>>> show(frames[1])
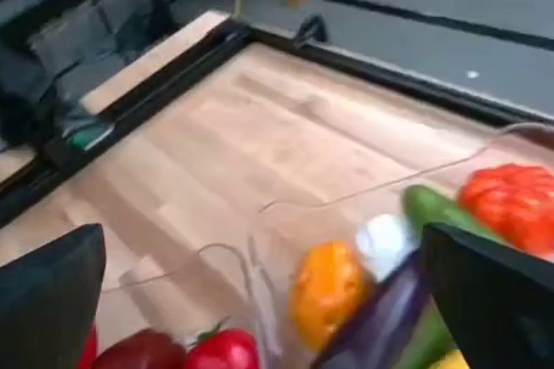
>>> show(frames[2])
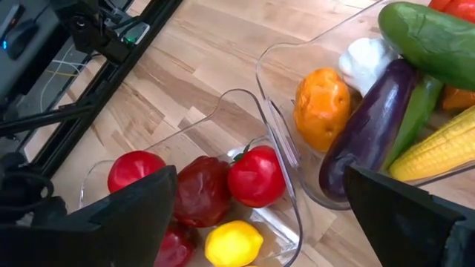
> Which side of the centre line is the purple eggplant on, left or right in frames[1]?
right
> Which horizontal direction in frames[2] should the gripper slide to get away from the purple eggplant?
left
